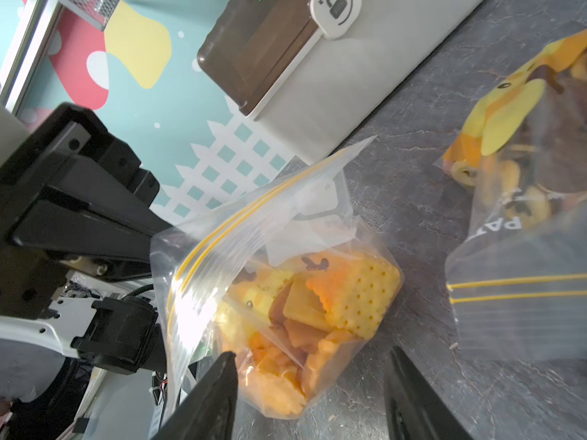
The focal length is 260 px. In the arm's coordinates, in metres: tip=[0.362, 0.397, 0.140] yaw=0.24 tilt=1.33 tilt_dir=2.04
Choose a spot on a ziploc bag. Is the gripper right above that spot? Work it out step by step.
Ziploc bag: pixel (538, 235)
Going straight down, the gripper lands at: (444, 425)
Offset right in the picture ≈ 0.086 m
Offset up in the picture ≈ 0.046 m
Picture right, in the arm's axes = (cos(yaw), sin(yaw)) = (cos(0.24), sin(0.24)) = (0.971, 0.238)
Picture up, in the arm's axes = (-sin(yaw), cos(yaw)) = (-0.238, 0.971)
Move = offset right * picture right + offset up * picture up = 0.086 * (0.971, 0.238) + 0.046 * (-0.238, 0.971) = (0.073, 0.065) m
Goal = tip + move = (0.362, 0.397) + (0.073, 0.065) = (0.435, 0.462) m
Length of the move = sqrt(0.073^2 + 0.065^2) = 0.098 m
Lined up (within 0.02 m)? 0.098 >= 0.02, so no
